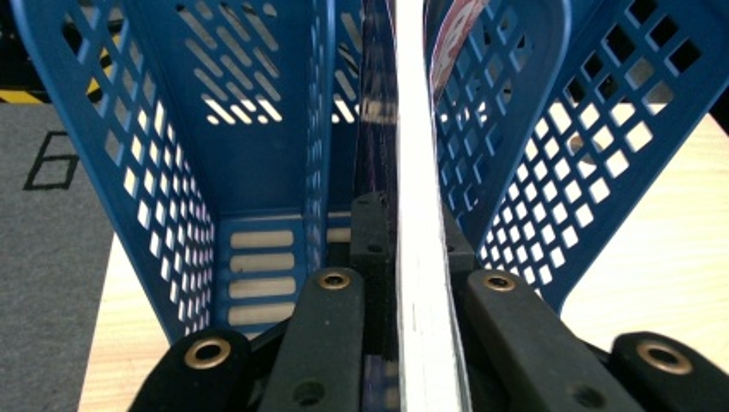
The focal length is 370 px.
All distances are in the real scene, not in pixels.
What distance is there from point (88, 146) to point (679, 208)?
1.941 feet

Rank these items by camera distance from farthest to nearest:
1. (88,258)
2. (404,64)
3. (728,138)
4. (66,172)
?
(66,172) > (88,258) > (728,138) > (404,64)

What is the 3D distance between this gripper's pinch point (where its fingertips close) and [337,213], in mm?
271

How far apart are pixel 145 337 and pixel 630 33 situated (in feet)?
1.29

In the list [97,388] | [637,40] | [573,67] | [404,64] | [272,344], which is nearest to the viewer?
[272,344]

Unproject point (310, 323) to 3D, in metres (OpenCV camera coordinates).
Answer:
(-0.009, 0.020, 0.062)

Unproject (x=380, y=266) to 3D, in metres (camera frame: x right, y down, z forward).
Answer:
(0.004, 0.013, 0.081)

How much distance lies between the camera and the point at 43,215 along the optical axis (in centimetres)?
96.9

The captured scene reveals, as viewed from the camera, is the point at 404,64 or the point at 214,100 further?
the point at 214,100

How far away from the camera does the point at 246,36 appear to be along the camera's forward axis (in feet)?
0.67

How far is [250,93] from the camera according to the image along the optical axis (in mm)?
238

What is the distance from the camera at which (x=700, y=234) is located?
0.44m

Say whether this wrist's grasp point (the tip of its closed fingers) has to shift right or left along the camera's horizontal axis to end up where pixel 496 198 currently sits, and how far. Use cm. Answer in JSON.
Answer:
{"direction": "right", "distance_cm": 5.4}

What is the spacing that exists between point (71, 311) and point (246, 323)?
80.9 cm

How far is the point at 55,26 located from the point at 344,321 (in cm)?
12.7

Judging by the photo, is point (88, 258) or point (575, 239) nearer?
point (575, 239)

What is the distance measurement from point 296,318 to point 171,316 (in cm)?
18.0

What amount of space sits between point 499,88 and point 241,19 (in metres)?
0.14

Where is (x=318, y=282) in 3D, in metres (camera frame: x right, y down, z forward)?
(-0.009, 0.015, 0.074)

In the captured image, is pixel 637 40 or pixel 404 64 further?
pixel 637 40

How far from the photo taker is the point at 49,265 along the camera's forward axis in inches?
35.76

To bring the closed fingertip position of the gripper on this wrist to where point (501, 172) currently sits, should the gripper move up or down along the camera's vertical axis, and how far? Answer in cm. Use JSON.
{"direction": "up", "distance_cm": 2.3}

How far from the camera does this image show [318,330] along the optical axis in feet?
0.20

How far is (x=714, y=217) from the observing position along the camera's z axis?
1.513ft

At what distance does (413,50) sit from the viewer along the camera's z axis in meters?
0.09

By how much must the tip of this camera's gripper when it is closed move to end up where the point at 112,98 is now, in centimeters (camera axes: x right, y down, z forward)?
(-11.0, -5.0, 3.4)

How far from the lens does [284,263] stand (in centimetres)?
35.1
